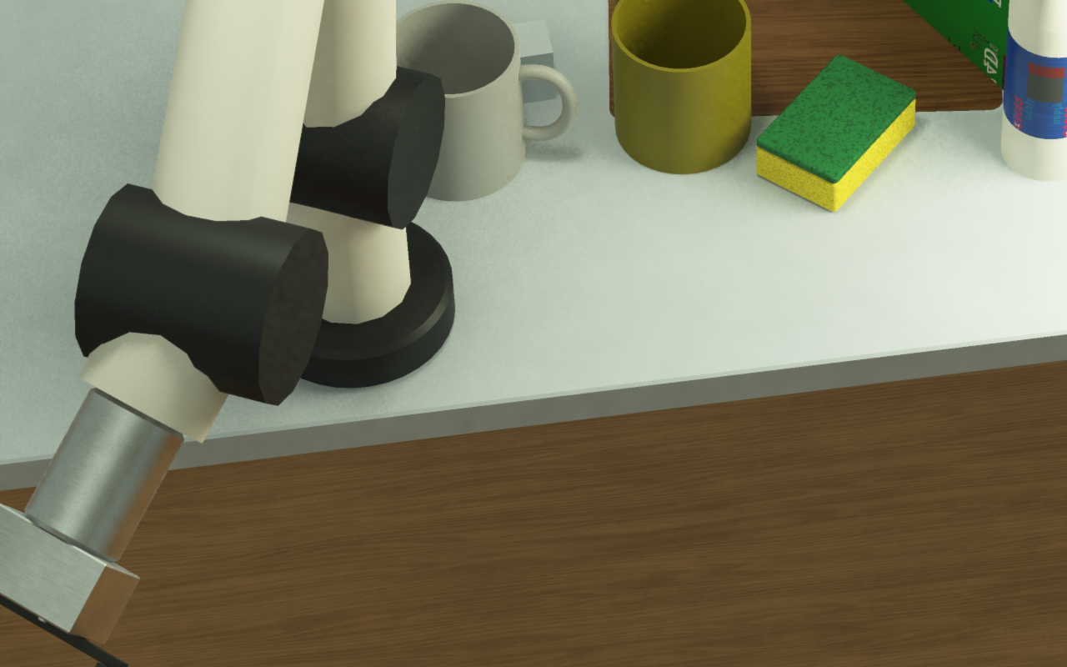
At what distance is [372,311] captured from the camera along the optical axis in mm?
2744

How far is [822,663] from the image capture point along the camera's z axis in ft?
11.758

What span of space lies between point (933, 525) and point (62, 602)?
59.08 inches

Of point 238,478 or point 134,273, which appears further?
point 238,478

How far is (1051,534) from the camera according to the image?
3.662 metres

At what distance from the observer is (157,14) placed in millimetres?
2987

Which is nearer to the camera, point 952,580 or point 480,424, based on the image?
point 480,424

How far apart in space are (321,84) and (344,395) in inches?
9.56

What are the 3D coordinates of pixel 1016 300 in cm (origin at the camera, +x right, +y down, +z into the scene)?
(30.9, -2.1, 278.5)

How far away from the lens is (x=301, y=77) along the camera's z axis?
234.3 centimetres

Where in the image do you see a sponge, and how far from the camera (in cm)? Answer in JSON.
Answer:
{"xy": [835, 132], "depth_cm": 284.1}

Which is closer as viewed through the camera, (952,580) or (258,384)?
(258,384)

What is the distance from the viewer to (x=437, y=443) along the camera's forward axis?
12.316 feet

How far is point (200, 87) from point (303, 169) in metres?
0.314

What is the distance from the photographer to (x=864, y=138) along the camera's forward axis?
9.308 feet

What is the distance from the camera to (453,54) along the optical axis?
2.880m

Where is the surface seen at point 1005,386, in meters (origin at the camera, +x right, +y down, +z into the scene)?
(0.409, 0.046, 3.771)

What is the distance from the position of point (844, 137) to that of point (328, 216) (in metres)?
0.372
